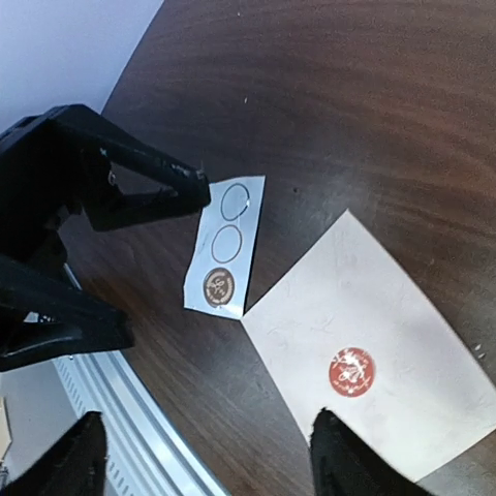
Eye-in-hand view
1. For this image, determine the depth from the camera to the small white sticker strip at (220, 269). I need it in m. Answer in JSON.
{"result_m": 0.285}
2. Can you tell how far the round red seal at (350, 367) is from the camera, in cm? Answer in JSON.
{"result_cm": 18.9}
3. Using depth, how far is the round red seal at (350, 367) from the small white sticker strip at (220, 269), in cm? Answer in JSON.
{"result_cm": 13.2}
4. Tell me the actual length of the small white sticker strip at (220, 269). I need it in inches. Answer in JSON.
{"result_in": 4.5}
